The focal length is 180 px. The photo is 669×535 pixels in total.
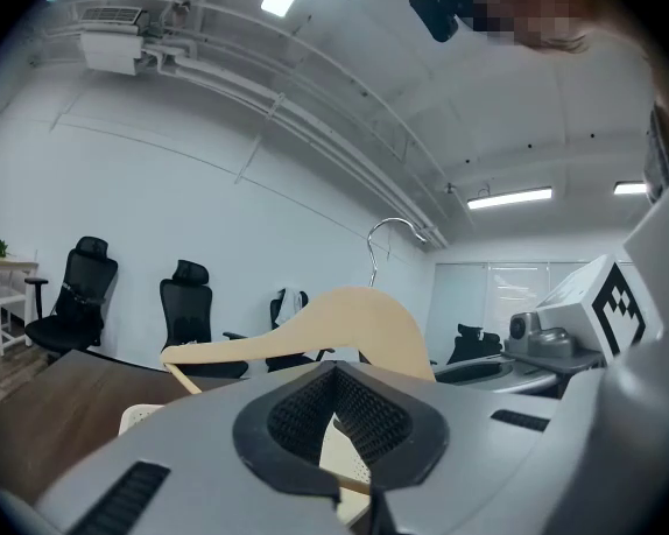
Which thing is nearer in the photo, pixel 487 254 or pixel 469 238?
pixel 487 254

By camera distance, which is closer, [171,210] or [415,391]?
[415,391]

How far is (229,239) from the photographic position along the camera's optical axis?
1564mm

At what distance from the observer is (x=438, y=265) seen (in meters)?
3.414

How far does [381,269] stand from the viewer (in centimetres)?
283.7

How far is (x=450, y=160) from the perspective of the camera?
7.941 feet

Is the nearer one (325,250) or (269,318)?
(269,318)

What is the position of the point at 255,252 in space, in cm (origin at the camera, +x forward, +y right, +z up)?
(171.4, -80.7, 16.0)

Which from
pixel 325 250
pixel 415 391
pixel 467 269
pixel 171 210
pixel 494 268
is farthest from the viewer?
pixel 467 269

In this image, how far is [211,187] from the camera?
4.776 ft

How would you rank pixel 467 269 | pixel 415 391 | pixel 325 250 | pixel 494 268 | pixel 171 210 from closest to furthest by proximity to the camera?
1. pixel 415 391
2. pixel 171 210
3. pixel 325 250
4. pixel 494 268
5. pixel 467 269

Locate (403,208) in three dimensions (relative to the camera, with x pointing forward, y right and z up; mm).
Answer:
(2563, 1070, 926)

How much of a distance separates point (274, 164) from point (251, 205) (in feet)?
1.980

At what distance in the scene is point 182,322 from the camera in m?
1.077

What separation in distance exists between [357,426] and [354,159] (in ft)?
7.579

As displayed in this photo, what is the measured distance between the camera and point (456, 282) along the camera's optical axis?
3.042 m

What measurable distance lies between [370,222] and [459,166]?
191.8cm

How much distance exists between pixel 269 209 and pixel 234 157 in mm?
698

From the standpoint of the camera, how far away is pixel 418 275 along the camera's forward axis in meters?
3.593

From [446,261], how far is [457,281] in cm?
48.2

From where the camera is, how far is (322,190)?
222.9 centimetres

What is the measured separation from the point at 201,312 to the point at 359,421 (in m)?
1.716

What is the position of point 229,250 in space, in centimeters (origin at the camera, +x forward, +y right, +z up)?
(155.9, -102.5, 17.8)
